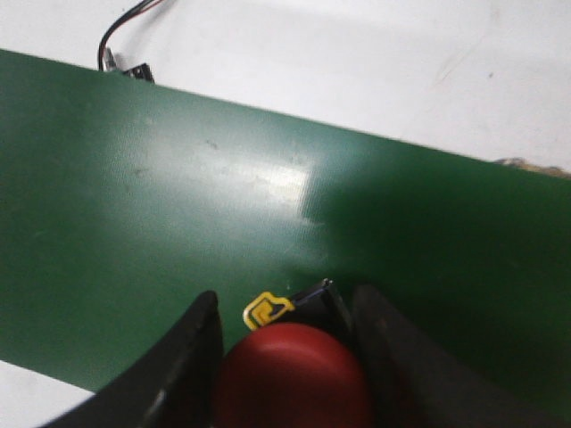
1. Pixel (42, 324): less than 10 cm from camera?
no
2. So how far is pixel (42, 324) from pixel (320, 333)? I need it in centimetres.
17.2 cm
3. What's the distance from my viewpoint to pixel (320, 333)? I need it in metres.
0.099 m
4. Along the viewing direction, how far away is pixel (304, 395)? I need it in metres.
0.092 m
